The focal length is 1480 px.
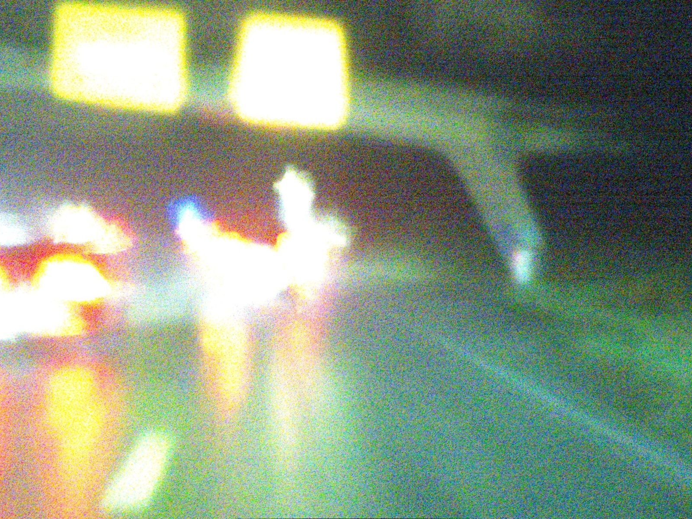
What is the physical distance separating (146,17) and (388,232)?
994 centimetres

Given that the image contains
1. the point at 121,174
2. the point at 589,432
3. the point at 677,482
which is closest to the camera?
the point at 677,482

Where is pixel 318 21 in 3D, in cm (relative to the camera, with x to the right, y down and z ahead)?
(-85, -738, 4630)

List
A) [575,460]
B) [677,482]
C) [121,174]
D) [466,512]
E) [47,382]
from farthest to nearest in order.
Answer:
[121,174], [47,382], [575,460], [677,482], [466,512]

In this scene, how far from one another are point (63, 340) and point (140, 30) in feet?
91.7

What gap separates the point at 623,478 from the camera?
9281mm

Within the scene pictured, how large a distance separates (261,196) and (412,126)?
6.69 meters

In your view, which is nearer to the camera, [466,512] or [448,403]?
[466,512]

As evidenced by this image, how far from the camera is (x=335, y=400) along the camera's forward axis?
4709 centimetres

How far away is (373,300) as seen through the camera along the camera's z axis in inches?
1845

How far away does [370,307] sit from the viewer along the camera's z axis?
46.8 metres

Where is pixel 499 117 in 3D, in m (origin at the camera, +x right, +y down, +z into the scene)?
(5.34, -4.90, 51.50)

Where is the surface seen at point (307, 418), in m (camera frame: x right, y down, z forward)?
(-1.22, 5.00, 46.79)

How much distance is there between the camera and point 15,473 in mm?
9340

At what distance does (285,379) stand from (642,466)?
37.1 meters

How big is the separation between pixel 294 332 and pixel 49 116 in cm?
1002

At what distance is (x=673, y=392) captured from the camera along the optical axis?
13.8m

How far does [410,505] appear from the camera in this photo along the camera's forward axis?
8277 millimetres

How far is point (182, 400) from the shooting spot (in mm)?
45098

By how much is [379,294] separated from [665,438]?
3576 centimetres

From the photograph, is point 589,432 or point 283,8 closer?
point 589,432

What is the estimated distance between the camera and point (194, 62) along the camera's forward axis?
147 ft

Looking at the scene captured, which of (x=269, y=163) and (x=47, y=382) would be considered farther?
(x=269, y=163)
